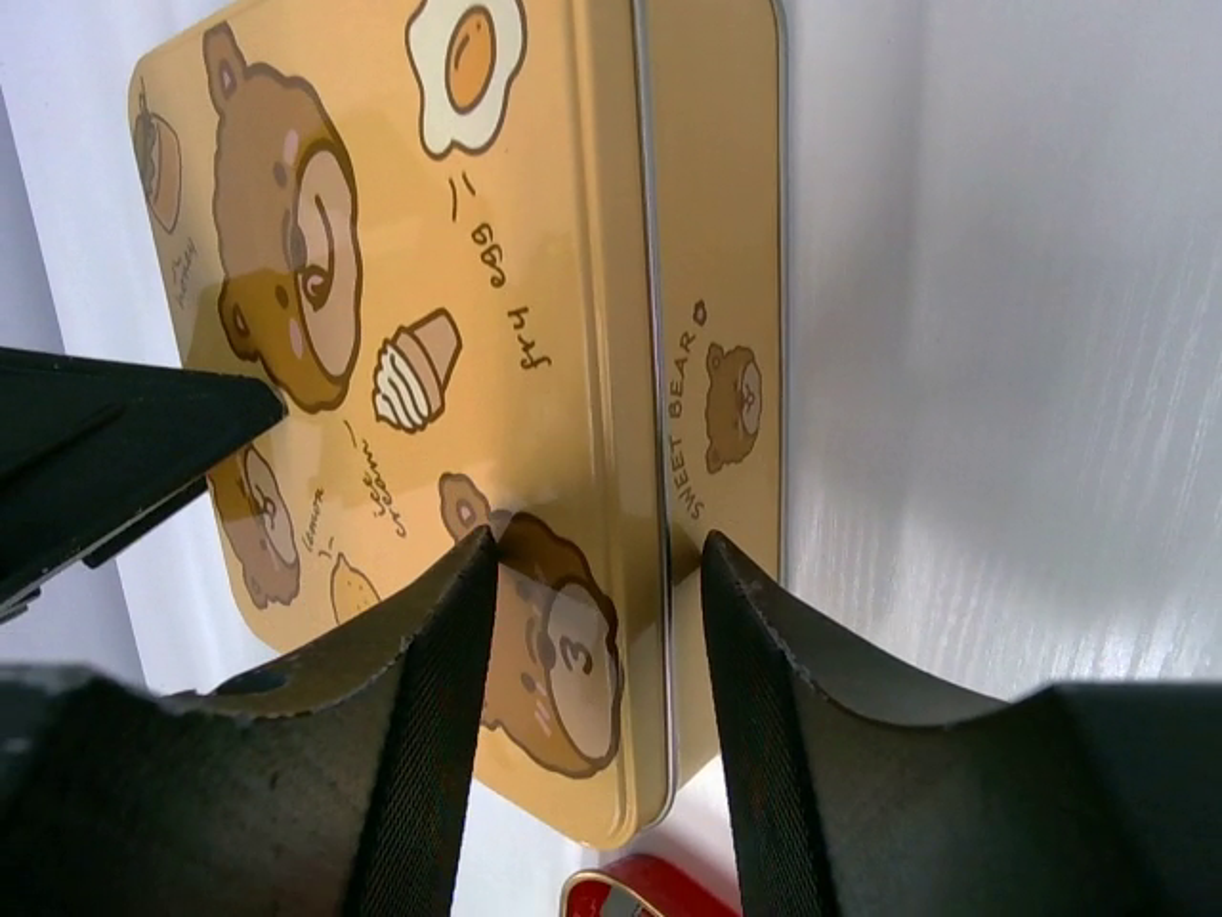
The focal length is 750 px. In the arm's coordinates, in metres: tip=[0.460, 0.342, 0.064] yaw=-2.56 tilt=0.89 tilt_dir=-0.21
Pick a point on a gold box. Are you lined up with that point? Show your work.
Gold box: pixel (482, 224)
Spot straight below the gripper: (599, 548)
Offset right in the picture ~ -0.012 m
Offset up in the picture ~ 0.062 m
Picture right, in the arm's axes = (cos(yaw), sin(yaw)) = (cos(-2.56), sin(-2.56)) = (-0.836, -0.549)
Picture up, in the arm's axes = (-sin(yaw), cos(yaw)) = (0.549, -0.836)
Move = offset right * picture right + offset up * picture up = -0.012 * (-0.836, -0.549) + 0.062 * (0.549, -0.836) = (0.044, -0.045) m
New position = tip + move = (0.460, 0.342) + (0.044, -0.045) = (0.504, 0.297) m
Distance to move = sqrt(0.044**2 + (-0.045)**2) = 0.063 m
Lined up (within 0.02 m)? 0.063 >= 0.02, so no
